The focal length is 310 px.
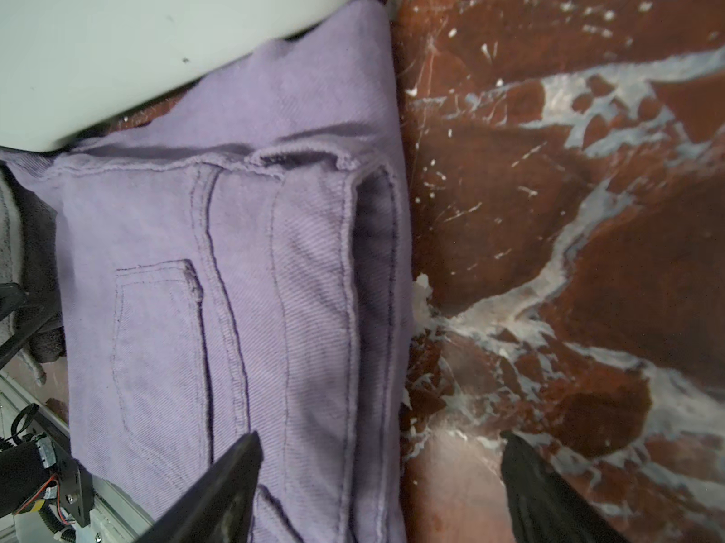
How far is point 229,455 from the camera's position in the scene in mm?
83

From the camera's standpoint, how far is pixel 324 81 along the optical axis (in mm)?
109

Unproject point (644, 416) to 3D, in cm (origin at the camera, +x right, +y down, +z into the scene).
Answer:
(8.0, 3.9, 8.3)

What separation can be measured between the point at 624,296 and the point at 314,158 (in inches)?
3.99

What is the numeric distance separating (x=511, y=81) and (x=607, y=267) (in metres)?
0.061

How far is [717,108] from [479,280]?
7.0 centimetres

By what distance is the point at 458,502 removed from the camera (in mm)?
115

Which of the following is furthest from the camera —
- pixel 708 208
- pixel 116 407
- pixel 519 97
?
pixel 116 407

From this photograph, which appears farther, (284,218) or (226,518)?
(284,218)

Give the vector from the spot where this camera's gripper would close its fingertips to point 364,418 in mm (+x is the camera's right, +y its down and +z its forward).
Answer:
(-3, -6, 6)

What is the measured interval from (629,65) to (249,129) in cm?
12.7

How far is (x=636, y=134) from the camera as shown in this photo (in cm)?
8.0

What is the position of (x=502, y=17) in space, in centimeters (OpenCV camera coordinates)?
(4.5, -7.6, 9.6)

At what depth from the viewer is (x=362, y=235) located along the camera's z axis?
0.320 ft

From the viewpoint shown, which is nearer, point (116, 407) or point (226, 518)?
point (226, 518)

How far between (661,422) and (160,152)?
8.99 inches

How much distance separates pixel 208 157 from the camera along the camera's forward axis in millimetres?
125

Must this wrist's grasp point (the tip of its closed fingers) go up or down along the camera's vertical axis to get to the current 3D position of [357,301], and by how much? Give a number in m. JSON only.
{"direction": "up", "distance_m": 0.043}

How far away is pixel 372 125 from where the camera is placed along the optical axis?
10.4cm

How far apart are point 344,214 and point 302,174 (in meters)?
0.021

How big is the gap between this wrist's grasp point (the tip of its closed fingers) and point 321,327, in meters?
0.038

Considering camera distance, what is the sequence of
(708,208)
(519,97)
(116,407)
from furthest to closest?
(116,407) → (519,97) → (708,208)

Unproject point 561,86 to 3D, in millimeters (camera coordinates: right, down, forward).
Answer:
(59, -52, 89)

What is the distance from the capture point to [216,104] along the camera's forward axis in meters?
0.136

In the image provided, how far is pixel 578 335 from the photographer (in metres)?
0.091

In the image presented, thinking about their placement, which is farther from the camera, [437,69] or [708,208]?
[437,69]

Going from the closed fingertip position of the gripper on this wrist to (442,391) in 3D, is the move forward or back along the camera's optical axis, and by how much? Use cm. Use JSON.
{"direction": "forward", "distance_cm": 2.2}
